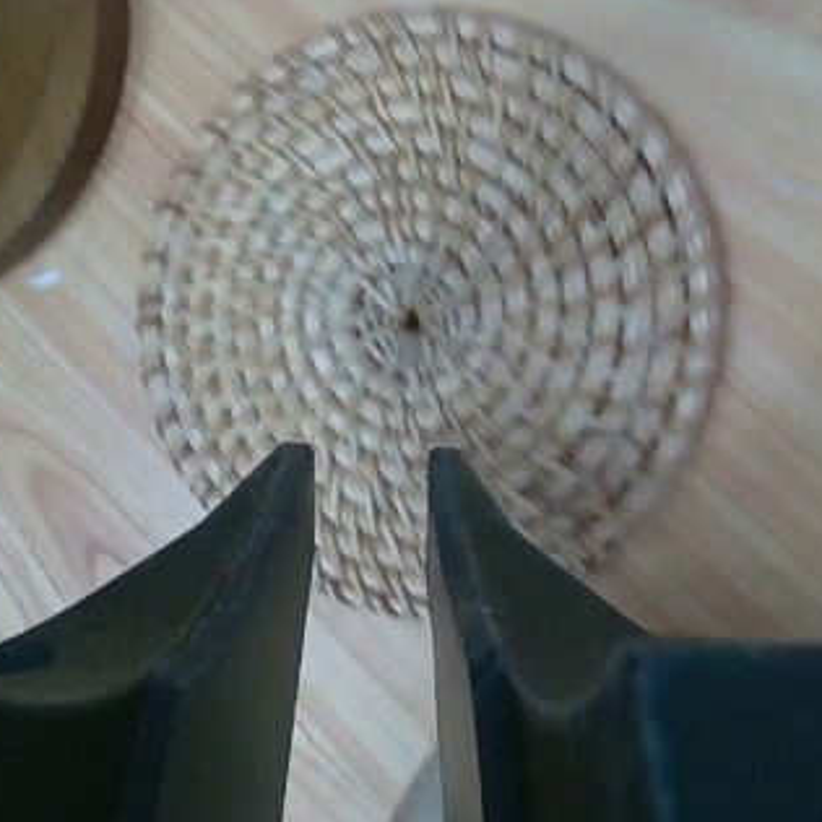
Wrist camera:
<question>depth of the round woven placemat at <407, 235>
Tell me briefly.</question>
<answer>The round woven placemat at <407, 235> is at a depth of 7 inches.</answer>
